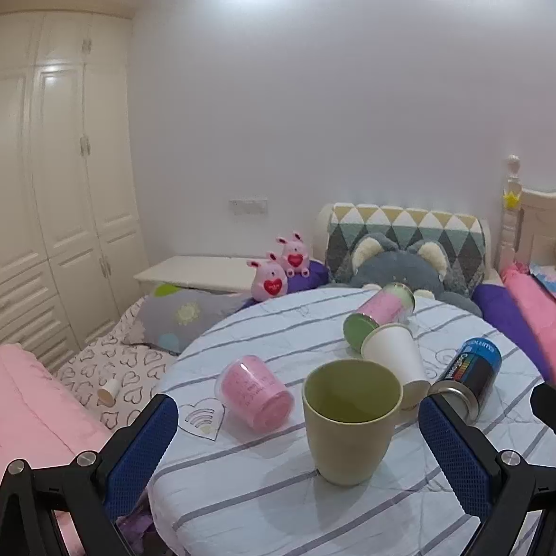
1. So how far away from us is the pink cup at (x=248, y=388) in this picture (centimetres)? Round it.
28 cm.
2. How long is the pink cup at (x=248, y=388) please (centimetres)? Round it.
8 cm.
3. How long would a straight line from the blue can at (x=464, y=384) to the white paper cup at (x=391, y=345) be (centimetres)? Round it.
10 cm.
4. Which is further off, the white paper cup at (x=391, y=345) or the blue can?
The white paper cup.
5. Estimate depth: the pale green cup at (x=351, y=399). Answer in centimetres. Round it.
25 cm.
